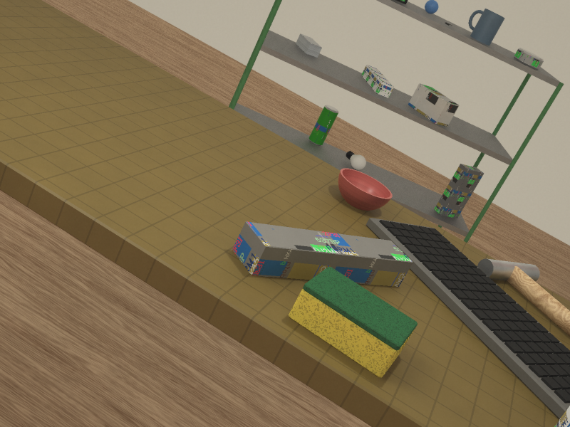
Input: What is the depth value of the hammer at 528,287? [mm] Answer in JSON.
Output: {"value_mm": 1036}
Input: What is the depth value of the bowl at 358,195? [mm] Answer in JSON.
Output: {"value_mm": 1041}
Input: What is the depth value of the box at 318,254? [mm] Answer in JSON.
Output: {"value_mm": 791}
Input: What is the depth value of the sponge at 353,320? [mm] Answer in JSON.
Output: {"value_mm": 691}
Input: What is the depth value of point 179,49? [mm] Answer in JSON.
Output: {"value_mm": 5308}
Input: What is the depth value of point 251,230? [mm] Answer in JSON.
Output: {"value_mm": 767}
